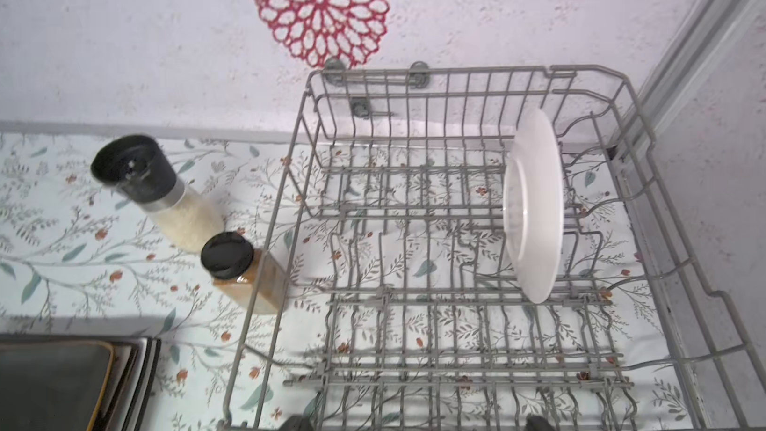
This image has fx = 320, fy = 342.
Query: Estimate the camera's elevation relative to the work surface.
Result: It's 35.5cm up.
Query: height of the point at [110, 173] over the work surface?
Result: It's 12.4cm up.
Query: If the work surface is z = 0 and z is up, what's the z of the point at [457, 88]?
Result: It's 6.8cm up.
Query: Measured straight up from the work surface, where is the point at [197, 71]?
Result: It's 7.6cm up.
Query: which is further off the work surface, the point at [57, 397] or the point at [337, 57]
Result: The point at [337, 57] is higher.
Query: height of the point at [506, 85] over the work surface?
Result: It's 7.5cm up.
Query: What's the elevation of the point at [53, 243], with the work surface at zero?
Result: Its height is 0.0cm.
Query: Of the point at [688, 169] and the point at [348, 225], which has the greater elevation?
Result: It's the point at [688, 169].
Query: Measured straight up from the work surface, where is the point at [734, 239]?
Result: It's 6.6cm up.
